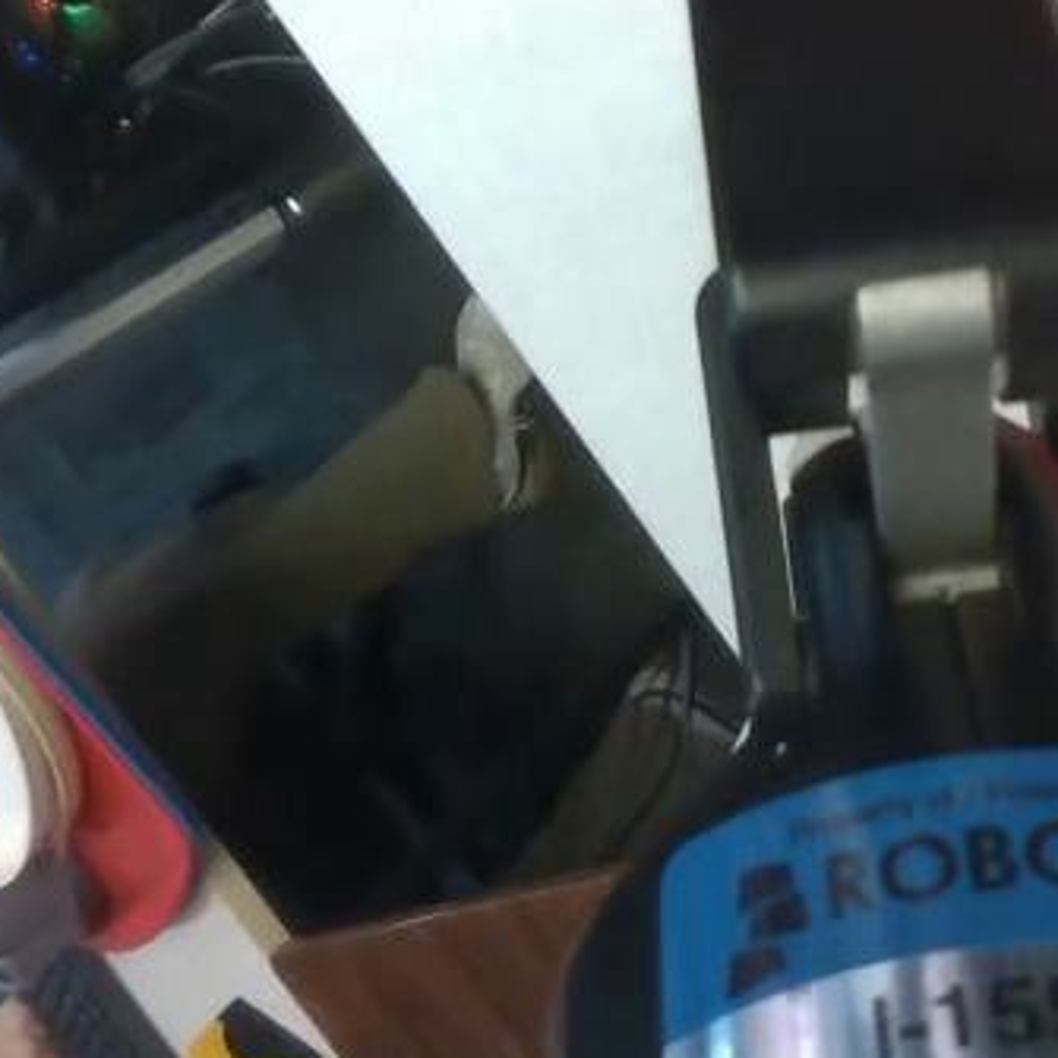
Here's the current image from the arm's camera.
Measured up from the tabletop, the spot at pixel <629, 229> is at 0 mm.
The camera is 452 mm above the tabletop.
